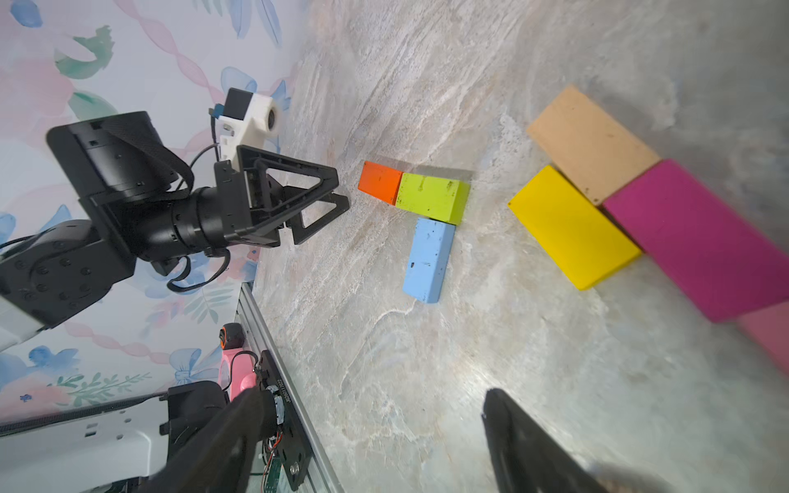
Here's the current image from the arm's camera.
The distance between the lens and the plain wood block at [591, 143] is 14 cm.
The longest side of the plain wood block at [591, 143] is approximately 6 cm.
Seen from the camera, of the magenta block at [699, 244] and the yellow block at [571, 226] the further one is the yellow block.
